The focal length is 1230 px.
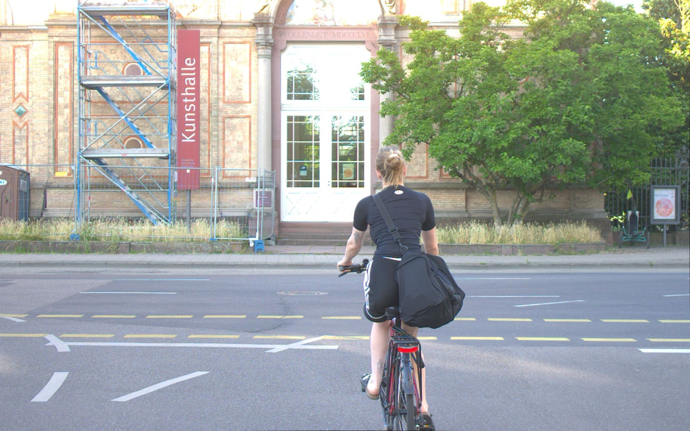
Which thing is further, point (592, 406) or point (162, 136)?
point (162, 136)

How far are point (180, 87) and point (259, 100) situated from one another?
293 centimetres

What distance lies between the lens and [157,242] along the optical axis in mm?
31739

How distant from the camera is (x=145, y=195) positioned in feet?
117

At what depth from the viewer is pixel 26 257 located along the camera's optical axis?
98.6ft

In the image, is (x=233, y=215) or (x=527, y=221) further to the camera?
(x=233, y=215)

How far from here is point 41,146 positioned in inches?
1456

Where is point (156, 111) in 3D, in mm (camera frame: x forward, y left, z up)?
(36048, 5466, 2894)

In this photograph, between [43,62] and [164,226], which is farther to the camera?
[43,62]

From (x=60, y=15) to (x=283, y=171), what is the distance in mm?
8176

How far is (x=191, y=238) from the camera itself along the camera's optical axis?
3211cm

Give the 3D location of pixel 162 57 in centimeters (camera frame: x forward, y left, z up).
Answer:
(3609, 528, 448)

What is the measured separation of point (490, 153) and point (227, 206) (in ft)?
27.8

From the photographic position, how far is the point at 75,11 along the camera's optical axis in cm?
3609

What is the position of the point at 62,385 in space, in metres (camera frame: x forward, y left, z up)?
(10.02, 2.28, -1.41)

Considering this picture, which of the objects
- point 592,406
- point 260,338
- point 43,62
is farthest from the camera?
point 43,62

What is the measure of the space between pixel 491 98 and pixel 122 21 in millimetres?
11360

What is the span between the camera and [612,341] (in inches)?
523

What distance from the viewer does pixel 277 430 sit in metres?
8.10

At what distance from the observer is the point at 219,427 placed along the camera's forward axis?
8233mm

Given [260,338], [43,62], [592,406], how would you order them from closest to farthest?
[592,406] < [260,338] < [43,62]

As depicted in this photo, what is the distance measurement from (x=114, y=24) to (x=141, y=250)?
763 centimetres

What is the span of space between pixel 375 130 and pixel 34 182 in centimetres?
1009
